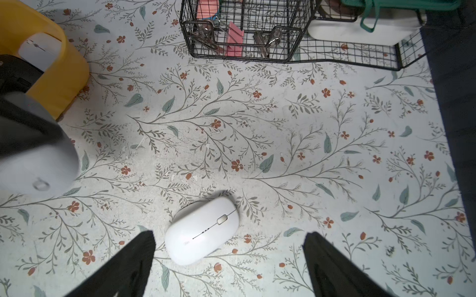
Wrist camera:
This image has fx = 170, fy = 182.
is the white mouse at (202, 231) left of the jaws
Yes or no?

Yes

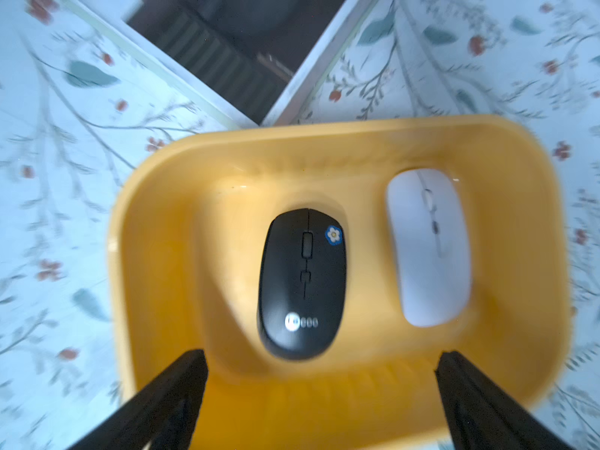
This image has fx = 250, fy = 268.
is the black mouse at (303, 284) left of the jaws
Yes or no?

Yes

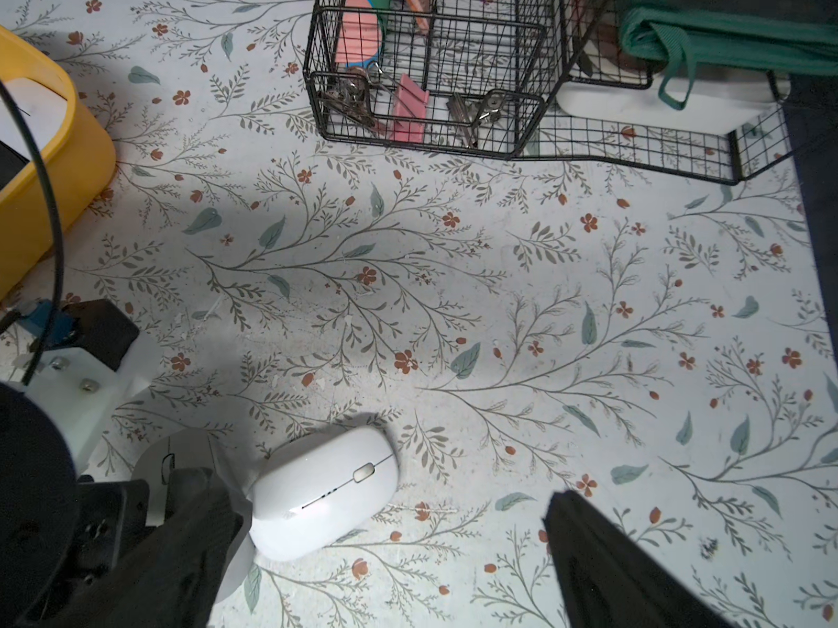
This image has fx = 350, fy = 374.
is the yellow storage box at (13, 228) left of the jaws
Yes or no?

Yes

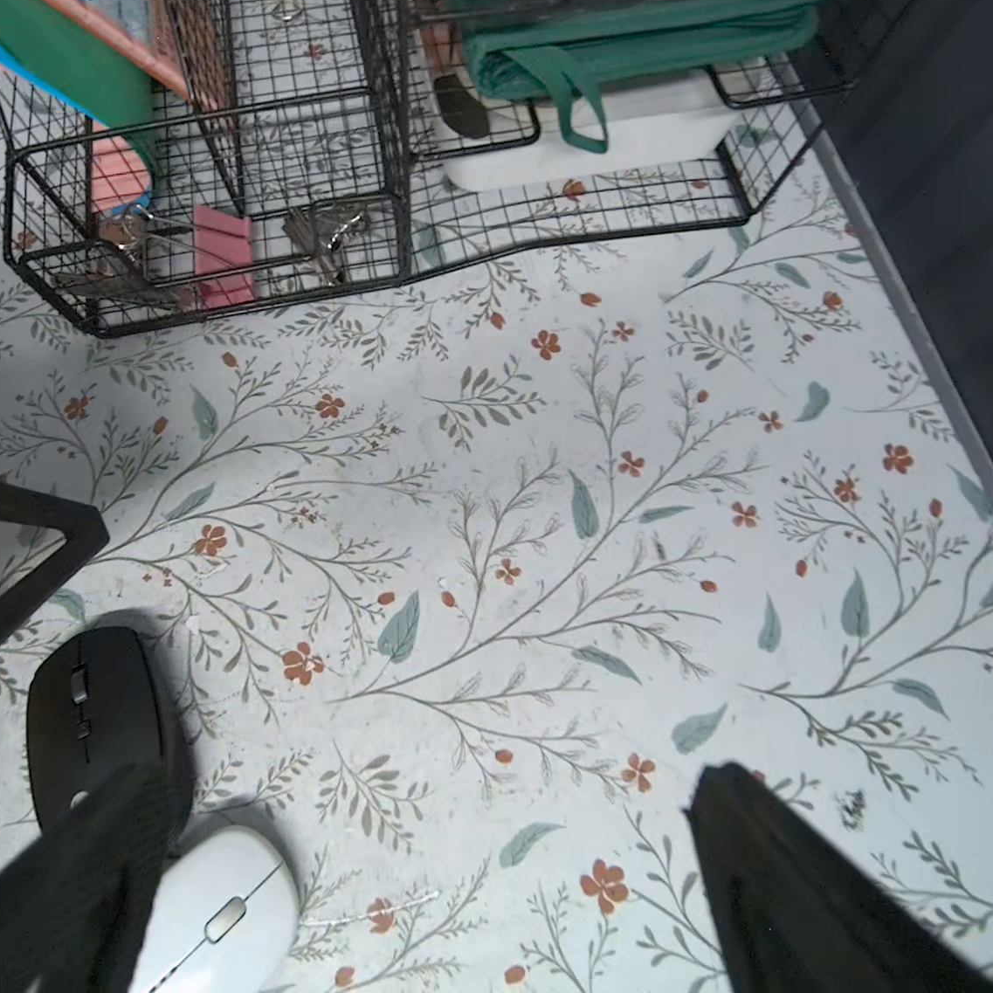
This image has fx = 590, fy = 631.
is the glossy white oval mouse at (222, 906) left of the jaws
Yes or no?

Yes

